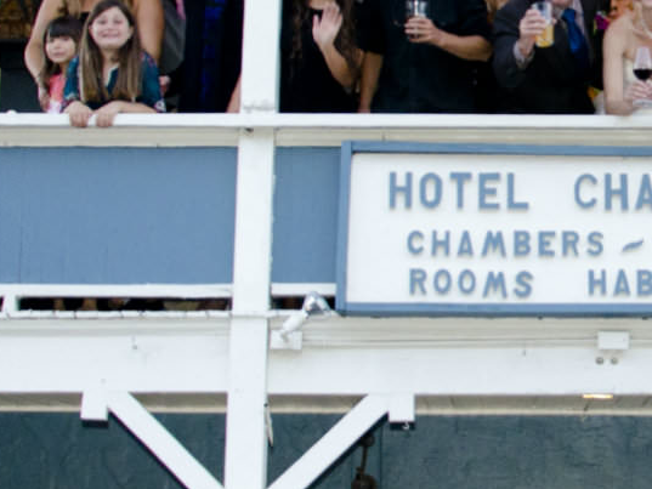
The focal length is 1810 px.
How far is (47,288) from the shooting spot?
7.40m

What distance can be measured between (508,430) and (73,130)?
2705 mm

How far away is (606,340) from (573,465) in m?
1.95

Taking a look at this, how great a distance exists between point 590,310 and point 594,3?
155 cm

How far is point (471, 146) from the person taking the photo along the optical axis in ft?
23.8

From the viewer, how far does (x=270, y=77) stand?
7.36 metres

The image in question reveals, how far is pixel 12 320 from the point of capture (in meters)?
7.37

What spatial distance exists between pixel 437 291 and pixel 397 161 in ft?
1.82

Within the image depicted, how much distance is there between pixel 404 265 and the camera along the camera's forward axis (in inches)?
283

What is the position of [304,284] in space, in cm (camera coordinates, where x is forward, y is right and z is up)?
(726, -8, -16)

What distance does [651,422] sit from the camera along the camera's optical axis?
878 cm

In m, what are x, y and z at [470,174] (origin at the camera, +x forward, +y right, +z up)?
(7.26, 0.58, 0.28)

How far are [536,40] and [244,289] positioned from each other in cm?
151

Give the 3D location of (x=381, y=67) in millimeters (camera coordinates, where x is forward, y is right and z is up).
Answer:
(7941, 247, 766)

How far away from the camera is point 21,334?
7.37 meters

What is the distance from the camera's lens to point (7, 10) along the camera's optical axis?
32.5ft

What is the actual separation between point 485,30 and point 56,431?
3196 millimetres

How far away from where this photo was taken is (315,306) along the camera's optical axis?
7.19 m
